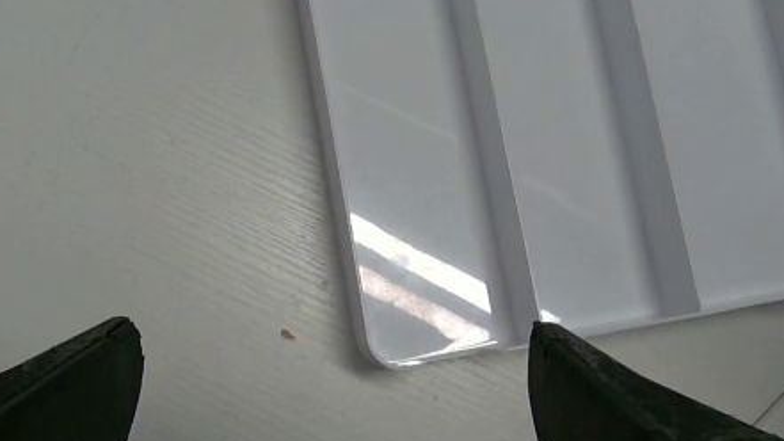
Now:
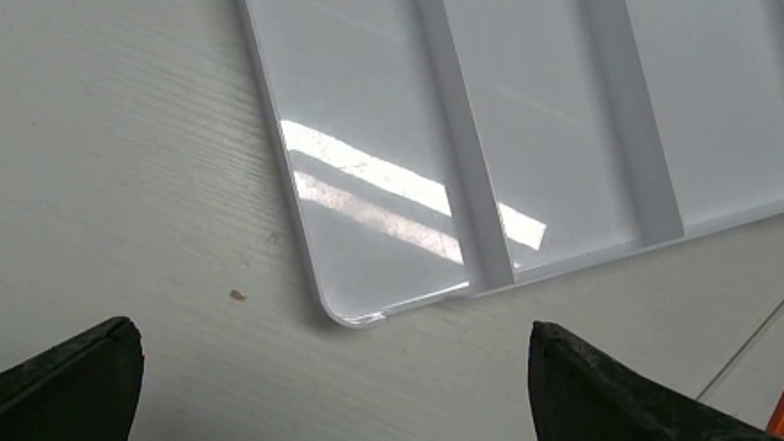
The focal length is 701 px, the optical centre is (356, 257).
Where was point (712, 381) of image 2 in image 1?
out of view
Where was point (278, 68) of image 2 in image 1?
[340, 134]
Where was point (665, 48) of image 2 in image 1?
[688, 144]
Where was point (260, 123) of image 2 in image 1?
[321, 182]
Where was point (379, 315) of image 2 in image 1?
[415, 362]
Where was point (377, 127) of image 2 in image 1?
[425, 193]
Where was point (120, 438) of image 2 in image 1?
on the gripper
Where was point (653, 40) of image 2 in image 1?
[676, 135]
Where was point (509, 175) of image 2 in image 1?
[541, 245]
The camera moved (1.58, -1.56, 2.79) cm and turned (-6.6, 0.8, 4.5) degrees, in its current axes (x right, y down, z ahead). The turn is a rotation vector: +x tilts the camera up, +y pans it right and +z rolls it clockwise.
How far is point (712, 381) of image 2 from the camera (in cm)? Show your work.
Match in image 1: out of view, so can't triangulate
Depth by eye ≈ 33.8 cm
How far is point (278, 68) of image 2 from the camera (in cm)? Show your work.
Match in image 1: (340, 134)
Lens distortion: small
With the camera's turn undone = (340, 134) rotated by (6.6, -0.8, -4.5) degrees = (317, 51)
Parallax in x = 317 - 278 = 39 px
Pixels from centre = 317 - 356 = -39 px
Depth = (focal length × move right - pixels from centre × move ahead) / parallax = (701 × 1.58 - (-39) × 2.79) / 39 = (1107.58 - (-108.81)) / 39 = 1216.39 / 39 = 31.2 cm
